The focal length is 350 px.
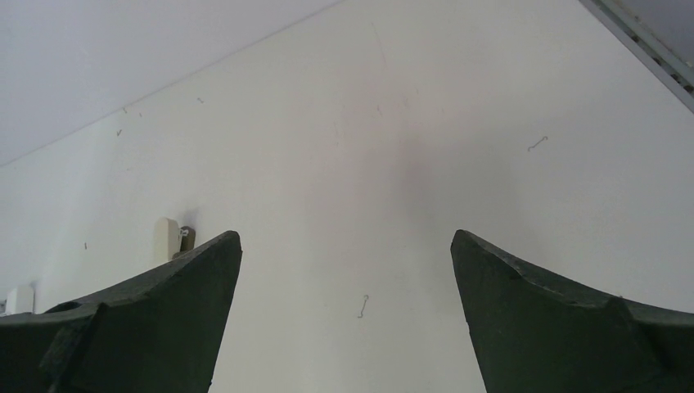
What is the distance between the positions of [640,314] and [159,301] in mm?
101

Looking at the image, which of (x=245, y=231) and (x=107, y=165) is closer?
(x=245, y=231)

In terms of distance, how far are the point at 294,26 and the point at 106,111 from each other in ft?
1.336

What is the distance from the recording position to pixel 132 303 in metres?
0.075

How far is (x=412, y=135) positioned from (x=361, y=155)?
5.8cm

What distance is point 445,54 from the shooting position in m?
0.414

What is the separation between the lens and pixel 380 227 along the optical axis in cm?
33.6

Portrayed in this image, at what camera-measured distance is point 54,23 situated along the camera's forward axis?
53.1 centimetres

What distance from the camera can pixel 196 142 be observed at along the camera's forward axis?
0.514 metres

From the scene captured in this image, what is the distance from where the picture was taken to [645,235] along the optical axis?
0.253 metres

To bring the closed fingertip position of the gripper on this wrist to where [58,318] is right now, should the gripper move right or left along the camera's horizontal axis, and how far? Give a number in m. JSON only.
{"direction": "left", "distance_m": 0.049}

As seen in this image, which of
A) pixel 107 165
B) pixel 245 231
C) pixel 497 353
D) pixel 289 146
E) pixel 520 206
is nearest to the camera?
pixel 497 353

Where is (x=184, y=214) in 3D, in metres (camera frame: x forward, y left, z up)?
(0.448, 0.212, -0.022)

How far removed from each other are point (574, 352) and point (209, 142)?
0.510 meters

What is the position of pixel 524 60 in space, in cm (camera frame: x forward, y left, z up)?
(36.8, -18.3, 14.4)

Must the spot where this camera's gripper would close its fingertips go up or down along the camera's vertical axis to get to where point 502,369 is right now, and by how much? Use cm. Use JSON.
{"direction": "down", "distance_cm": 3.3}

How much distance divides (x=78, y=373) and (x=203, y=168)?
45.2 centimetres

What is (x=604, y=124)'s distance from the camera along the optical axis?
0.303m

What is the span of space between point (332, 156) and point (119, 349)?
341 mm

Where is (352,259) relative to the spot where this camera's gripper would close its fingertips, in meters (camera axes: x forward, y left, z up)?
(0.181, -0.004, -0.042)

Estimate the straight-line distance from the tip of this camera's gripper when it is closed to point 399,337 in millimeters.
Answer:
169

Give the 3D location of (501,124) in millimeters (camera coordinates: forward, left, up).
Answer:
(341, -147, 71)

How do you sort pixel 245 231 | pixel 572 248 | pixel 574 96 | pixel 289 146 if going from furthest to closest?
1. pixel 289 146
2. pixel 245 231
3. pixel 574 96
4. pixel 572 248

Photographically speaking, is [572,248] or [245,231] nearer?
[572,248]

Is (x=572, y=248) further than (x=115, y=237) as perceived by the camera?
No

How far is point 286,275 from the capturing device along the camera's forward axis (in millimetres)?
349

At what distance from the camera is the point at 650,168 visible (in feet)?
0.896
